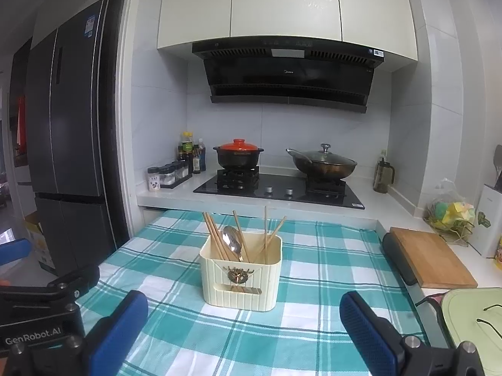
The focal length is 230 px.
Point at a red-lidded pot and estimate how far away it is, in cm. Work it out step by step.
Pixel: (237, 154)
Endpoints: (217, 154), (259, 154)
Size in pixels = 259 - 217 = 42 px
Physical size: about 20.4 cm
Distance = focal length * physical size / size in pixels = 230 * 20.4 / 42 = 111.7 cm
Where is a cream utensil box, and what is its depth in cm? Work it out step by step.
Pixel: (258, 279)
Endpoints: (201, 273), (280, 273)
Size in pixels = 280 - 201 = 79 px
Physical size: about 15.7 cm
Distance = focal length * physical size / size in pixels = 230 * 15.7 / 79 = 45.7 cm
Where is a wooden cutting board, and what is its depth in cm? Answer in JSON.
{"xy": [436, 265], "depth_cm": 46.6}
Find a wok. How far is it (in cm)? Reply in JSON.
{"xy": [321, 164], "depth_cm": 95.0}
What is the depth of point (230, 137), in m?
1.39
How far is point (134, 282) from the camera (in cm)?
54.6
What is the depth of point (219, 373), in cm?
33.5
